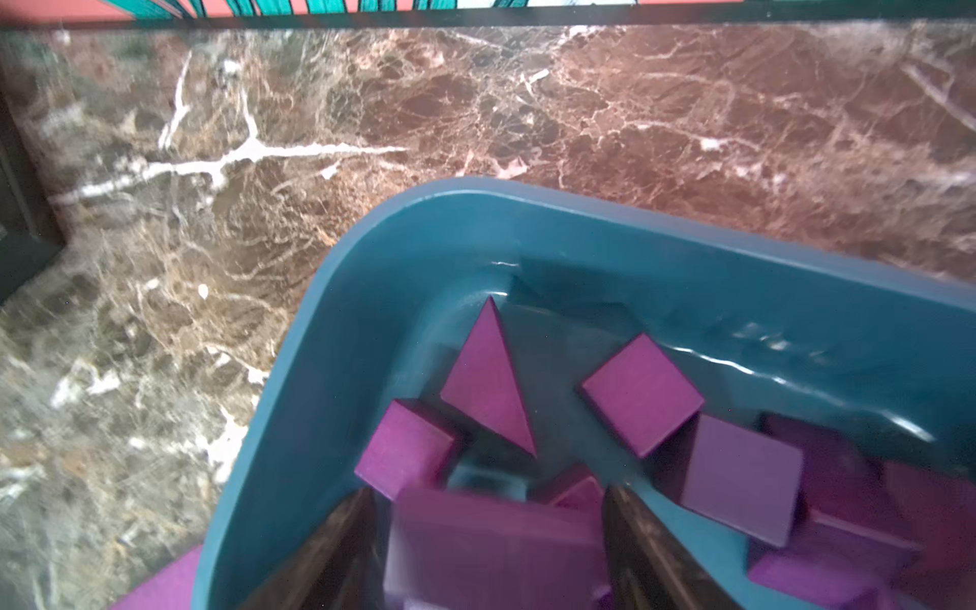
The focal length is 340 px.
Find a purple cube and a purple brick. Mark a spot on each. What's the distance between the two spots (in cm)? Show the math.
Purple cube: pixel (638, 390), depth ≈ 11.8 cm
Purple brick: pixel (483, 390), depth ≈ 12.7 cm
Offset across the image ≈ 5.4 cm
Depth offset = 12.7 - 11.8 = 0.9 cm
Distance = √(offset across the image² + depth offset²) = √(5.4² + 0.9²) = 5.5 cm
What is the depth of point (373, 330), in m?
0.13
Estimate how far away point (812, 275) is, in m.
0.09
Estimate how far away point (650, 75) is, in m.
0.18
